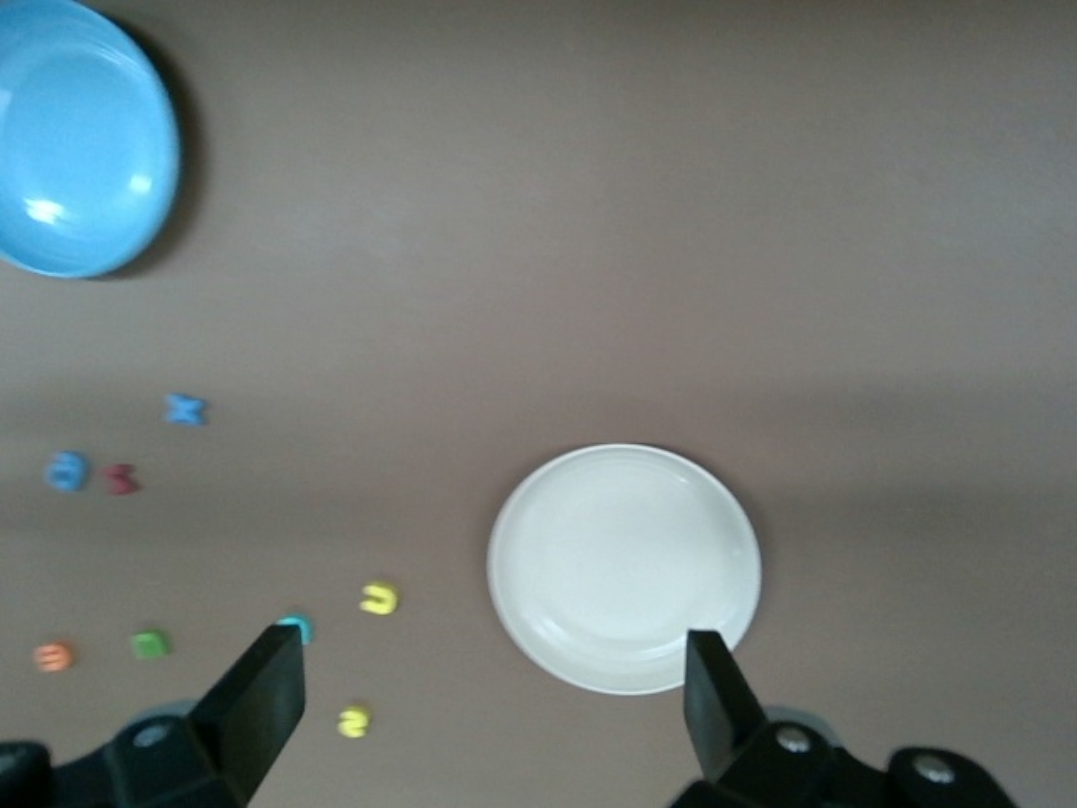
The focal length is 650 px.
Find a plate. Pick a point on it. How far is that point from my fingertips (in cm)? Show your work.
Where the fingertips would meet: pixel (499, 643), depth: about 16.4 cm
Plate: pixel (623, 547), depth: about 50.0 cm
Forward = object depth - fingertip depth = 50.0 - 16.4 = 33.6 cm
Right of the fingertips: about 7.3 cm
Down from the fingertips: about 4.8 cm
Total distance = sqrt(forward^2 + right^2 + down^2) = sqrt(33.6^2 + 7.3^2 + 4.8^2) = 34.7 cm
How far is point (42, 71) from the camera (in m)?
0.495
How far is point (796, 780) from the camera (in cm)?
9.6
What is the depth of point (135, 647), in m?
0.587
